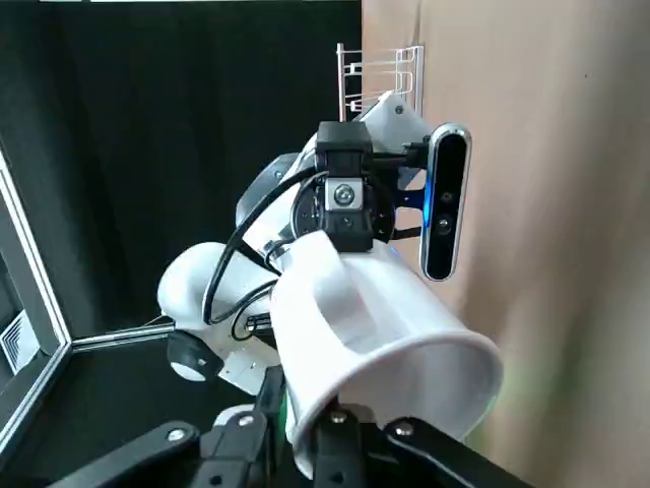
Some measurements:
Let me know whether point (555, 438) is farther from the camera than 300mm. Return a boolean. true
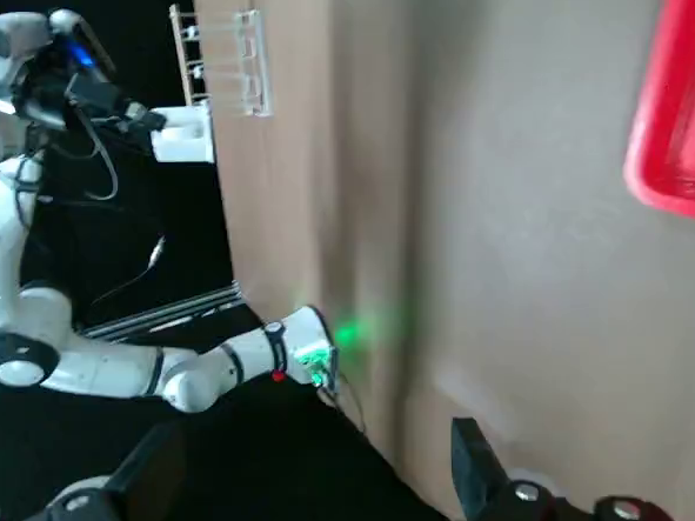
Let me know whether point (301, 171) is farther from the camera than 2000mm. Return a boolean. false
